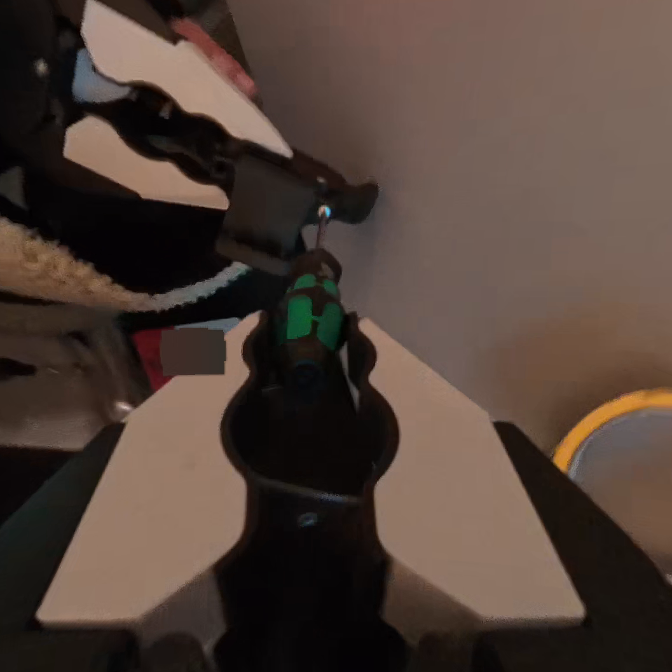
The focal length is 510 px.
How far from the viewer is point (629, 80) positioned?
0.281 m

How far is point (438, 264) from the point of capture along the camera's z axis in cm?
31.5

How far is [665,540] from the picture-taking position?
0.794 ft

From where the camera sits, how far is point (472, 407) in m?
0.099

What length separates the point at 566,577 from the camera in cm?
6.6

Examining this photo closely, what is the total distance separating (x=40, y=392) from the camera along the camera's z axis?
1.016ft

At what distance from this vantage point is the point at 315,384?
12.3cm

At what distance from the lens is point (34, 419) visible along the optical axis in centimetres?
30.1

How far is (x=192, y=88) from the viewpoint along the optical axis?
0.231 metres
